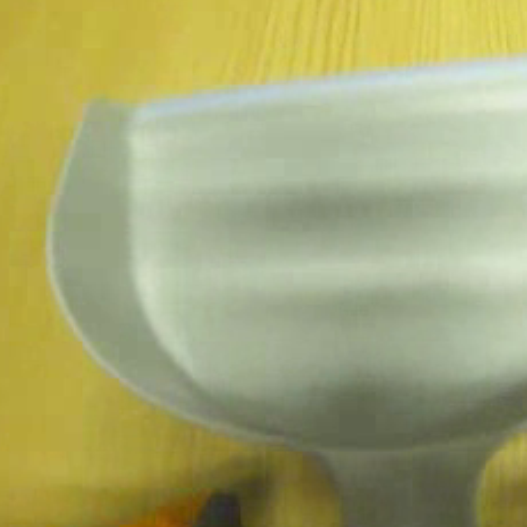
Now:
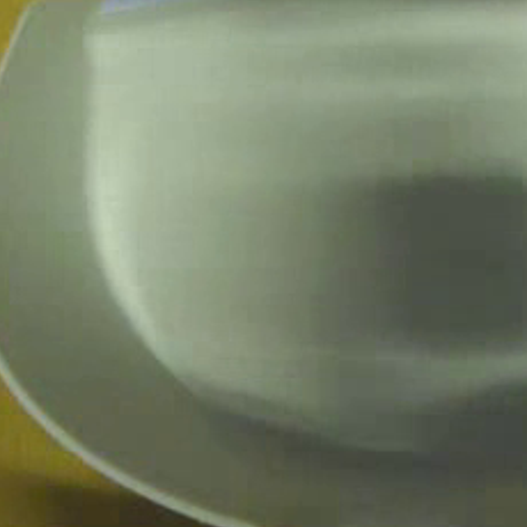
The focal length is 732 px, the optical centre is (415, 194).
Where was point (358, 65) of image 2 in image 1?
[333, 158]
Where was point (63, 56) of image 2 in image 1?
[112, 149]
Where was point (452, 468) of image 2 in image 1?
[442, 436]
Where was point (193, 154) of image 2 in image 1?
[212, 230]
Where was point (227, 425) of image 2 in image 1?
[263, 426]
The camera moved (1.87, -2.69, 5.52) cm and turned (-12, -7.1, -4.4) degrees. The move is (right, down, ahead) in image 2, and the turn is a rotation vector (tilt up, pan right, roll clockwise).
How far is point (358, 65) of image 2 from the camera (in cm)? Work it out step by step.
Match in image 1: (333, 158)
Lens distortion: too large to triangulate
Depth by eye ≈ 16.8 cm
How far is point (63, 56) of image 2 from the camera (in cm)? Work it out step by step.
Match in image 1: (112, 149)
Lens distortion: too large to triangulate
Depth by eye ≈ 16.9 cm
